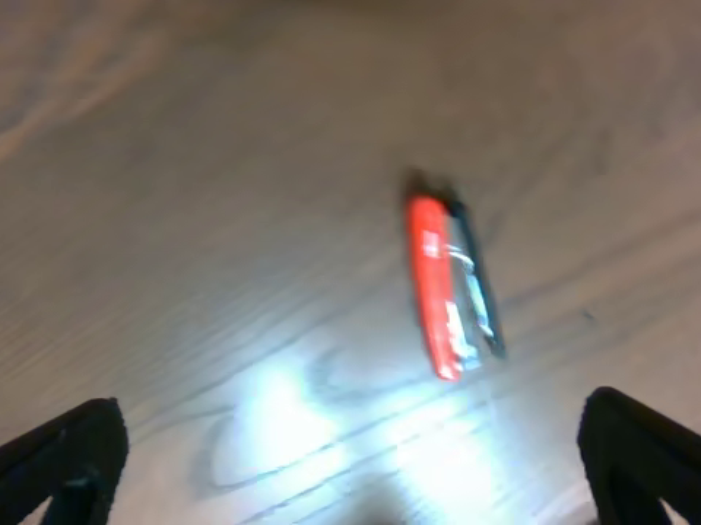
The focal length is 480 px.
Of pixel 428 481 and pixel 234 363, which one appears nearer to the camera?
pixel 234 363

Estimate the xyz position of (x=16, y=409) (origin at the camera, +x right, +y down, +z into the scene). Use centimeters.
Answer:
(-19.3, 8.5, 27.0)

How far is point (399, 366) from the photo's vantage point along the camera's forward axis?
278 millimetres

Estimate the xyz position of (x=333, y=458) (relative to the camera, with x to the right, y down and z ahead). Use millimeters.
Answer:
(-10, 120, 289)

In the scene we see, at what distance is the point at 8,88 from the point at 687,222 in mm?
372

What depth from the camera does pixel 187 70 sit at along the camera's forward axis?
0.238m

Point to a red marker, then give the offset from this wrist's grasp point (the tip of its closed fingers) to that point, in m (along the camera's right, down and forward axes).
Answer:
[435,292], offset (0.046, -0.019, 0.154)

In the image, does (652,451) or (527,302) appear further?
(527,302)

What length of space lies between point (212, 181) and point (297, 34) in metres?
0.087

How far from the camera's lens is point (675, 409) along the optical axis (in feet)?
0.969

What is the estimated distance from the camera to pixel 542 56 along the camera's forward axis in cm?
24.7

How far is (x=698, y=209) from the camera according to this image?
0.269 meters

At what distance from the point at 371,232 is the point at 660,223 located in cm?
16.6

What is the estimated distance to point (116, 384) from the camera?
0.888 ft

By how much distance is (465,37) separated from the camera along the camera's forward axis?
0.243 m

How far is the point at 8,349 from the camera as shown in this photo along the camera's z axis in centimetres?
26.2

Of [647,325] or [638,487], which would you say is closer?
[638,487]

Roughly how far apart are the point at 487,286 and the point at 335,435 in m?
0.127
